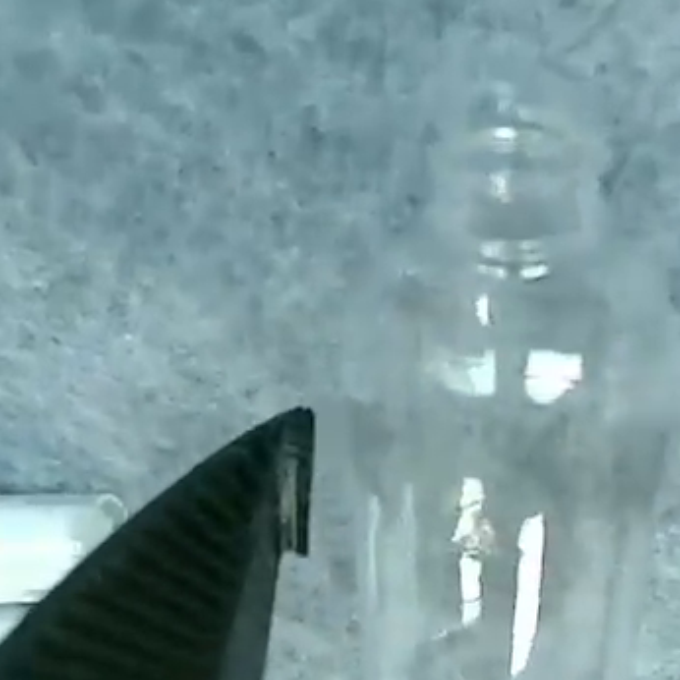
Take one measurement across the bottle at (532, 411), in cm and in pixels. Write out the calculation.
Real size ≈ 5.0 cm
Opposite edges: (356, 411), (671, 411)
Size in pixels = 671 - 356 = 315 px
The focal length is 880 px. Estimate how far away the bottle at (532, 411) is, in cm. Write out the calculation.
Depth = focal length × real size / size in pixels = 880 × 5.0 / 315 = 14.0 cm
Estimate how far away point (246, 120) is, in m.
0.12
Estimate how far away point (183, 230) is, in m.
0.13
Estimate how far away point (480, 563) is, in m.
0.15
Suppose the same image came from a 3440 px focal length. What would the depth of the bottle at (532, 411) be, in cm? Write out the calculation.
Depth = focal length × real size / size in pixels = 3440 × 5.0 / 315 = 54.6 cm
